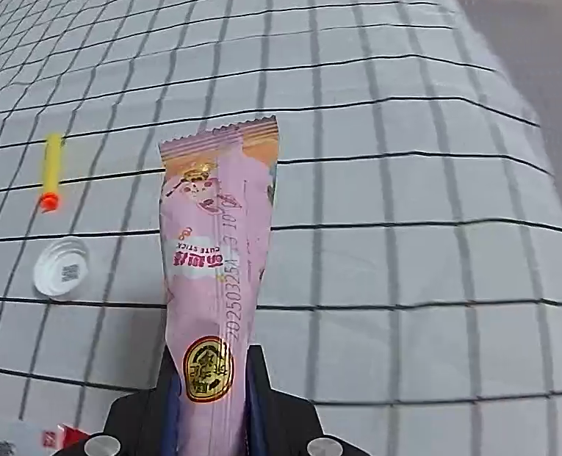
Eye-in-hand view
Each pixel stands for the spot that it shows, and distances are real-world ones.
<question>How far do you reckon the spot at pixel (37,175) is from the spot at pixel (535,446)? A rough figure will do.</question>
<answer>The distance from the spot at pixel (37,175) to the spot at pixel (535,446) is 36 cm.</answer>
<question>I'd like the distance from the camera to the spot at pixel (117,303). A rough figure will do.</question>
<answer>Judging by eye, the spot at pixel (117,303) is 24 cm from the camera.</answer>
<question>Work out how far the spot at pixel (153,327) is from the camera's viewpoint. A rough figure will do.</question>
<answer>The distance from the camera to the spot at pixel (153,327) is 23 cm.</answer>
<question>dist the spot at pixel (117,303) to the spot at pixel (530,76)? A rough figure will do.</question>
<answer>The vector from the spot at pixel (117,303) to the spot at pixel (530,76) has a length of 160 cm.</answer>
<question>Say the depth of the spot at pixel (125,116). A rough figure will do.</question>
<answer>From the lens, the spot at pixel (125,116) is about 32 cm away.</answer>
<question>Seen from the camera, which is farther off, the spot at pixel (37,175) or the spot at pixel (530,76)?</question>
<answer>From the camera's viewpoint, the farther of the spot at pixel (37,175) and the spot at pixel (530,76) is the spot at pixel (530,76).</answer>
